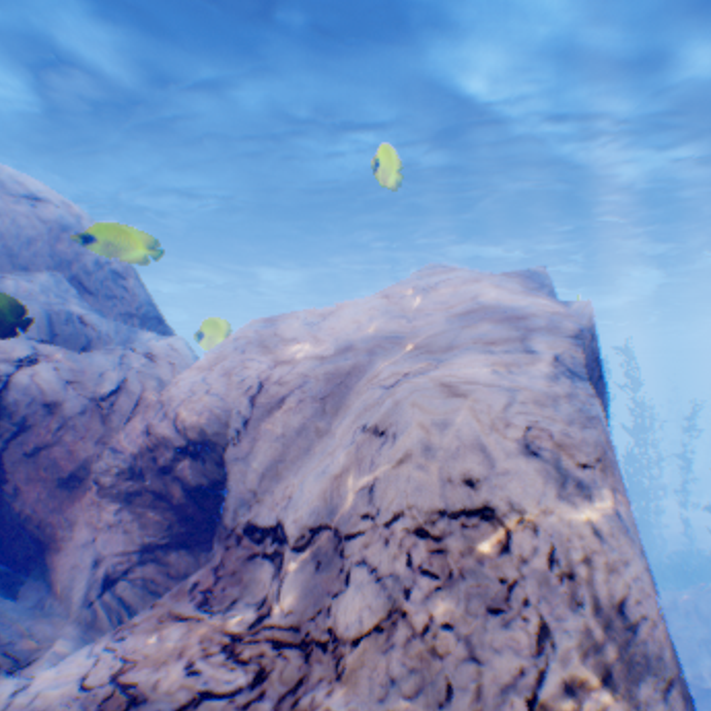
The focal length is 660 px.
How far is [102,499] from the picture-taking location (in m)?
5.29

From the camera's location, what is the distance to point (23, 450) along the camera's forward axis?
5.20 meters

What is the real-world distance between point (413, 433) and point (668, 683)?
152 centimetres

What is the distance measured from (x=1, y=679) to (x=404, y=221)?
23225mm

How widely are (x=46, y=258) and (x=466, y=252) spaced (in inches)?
971

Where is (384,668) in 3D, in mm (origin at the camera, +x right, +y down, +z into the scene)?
(125, 1342, 2761)

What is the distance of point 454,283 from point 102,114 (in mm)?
14309

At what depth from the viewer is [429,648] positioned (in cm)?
271

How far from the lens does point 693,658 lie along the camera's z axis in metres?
15.1

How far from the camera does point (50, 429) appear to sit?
5.27m

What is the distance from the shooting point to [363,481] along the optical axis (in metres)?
3.44

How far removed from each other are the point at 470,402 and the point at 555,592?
1.02 meters

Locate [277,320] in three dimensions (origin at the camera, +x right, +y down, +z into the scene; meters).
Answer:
(-0.67, -0.29, 5.73)

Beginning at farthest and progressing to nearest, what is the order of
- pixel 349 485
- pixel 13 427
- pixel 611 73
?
1. pixel 611 73
2. pixel 13 427
3. pixel 349 485

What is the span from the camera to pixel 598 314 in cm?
5018

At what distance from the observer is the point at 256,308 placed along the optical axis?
1974 inches

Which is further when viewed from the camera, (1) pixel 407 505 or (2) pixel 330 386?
(2) pixel 330 386

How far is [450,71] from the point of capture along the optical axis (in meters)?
14.2

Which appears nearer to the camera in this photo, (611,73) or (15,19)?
(15,19)

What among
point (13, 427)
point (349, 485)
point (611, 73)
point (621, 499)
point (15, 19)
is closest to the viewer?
point (621, 499)

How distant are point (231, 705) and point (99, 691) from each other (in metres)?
0.76

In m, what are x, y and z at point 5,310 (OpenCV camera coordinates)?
(-2.67, -0.33, 5.13)
